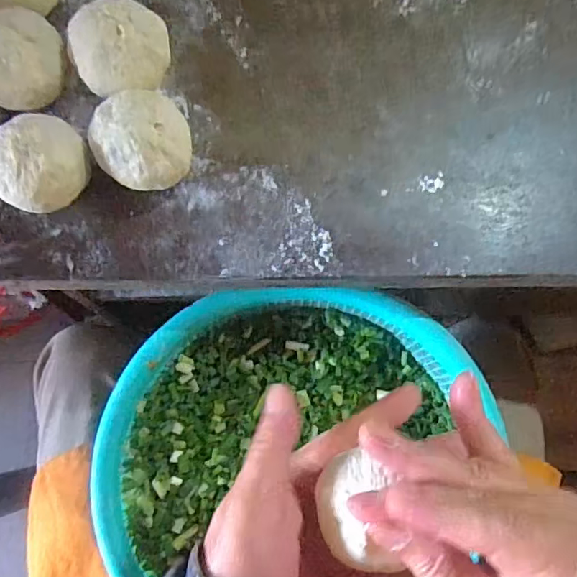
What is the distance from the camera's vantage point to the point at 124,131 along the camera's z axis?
30.2 centimetres

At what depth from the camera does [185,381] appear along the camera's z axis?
0.385 m

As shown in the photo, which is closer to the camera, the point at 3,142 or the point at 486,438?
the point at 486,438

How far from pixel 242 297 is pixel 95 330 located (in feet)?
0.592

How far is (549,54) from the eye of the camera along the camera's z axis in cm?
38.0

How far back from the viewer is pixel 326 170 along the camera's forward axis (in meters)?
0.347

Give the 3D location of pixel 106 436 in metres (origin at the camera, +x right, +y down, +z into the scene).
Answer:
(-0.126, 0.104, 0.353)

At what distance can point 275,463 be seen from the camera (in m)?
0.224

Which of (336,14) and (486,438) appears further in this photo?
(336,14)

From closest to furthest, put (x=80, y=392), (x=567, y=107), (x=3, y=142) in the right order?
1. (x=3, y=142)
2. (x=567, y=107)
3. (x=80, y=392)

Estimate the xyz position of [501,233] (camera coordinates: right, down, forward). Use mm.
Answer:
(137, -33, 338)

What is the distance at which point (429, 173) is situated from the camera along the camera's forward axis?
34.9 centimetres

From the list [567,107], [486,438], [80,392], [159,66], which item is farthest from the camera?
[80,392]

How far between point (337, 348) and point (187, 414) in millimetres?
126

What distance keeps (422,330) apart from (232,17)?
0.249 meters

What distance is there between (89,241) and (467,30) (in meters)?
0.292

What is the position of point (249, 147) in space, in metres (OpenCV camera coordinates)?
(-0.025, -0.088, 0.349)

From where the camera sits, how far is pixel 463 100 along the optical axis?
14.40 inches

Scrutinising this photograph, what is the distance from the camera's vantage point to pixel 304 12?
379mm

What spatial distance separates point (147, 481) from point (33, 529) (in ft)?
0.476

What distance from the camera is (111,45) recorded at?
31.8 cm

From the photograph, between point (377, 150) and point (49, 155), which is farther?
point (377, 150)

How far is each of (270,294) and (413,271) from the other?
113 mm
